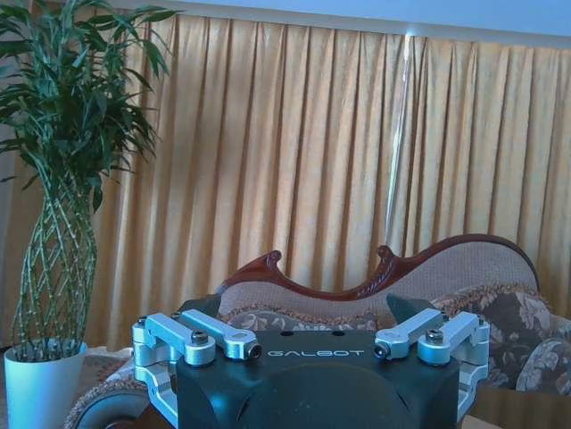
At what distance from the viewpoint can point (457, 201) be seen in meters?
2.376

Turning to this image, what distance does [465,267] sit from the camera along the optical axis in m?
1.745

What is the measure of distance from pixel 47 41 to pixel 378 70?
1867mm

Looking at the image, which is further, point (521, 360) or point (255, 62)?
point (255, 62)

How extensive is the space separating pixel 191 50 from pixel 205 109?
1.346 ft

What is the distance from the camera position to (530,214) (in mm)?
2360

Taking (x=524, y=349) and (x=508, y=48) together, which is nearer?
(x=524, y=349)

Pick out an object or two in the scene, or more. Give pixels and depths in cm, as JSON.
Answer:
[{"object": "sofa", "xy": [464, 286], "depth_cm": 170.5}]

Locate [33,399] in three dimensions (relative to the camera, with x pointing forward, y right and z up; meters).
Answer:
(1.568, -1.137, -0.814)

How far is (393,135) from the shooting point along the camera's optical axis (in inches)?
92.09

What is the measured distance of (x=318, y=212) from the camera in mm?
2344

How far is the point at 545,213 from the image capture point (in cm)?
237.4

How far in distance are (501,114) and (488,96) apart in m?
0.152

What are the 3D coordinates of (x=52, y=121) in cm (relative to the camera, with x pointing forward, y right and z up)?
(153.9, -103.3, 42.6)

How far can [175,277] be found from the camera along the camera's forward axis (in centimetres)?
237.9

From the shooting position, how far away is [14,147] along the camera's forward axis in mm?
1635

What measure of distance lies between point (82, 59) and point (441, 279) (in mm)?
1943
